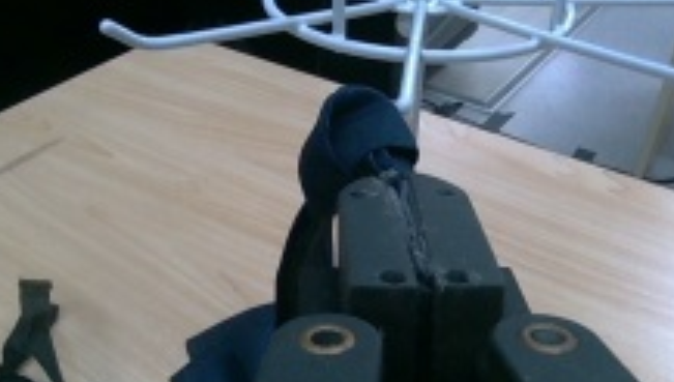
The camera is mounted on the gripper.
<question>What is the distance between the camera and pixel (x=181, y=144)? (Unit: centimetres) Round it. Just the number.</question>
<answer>52</answer>
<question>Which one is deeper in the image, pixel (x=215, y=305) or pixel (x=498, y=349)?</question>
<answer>pixel (x=215, y=305)</answer>
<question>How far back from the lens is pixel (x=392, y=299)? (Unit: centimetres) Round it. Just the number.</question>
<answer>8</answer>
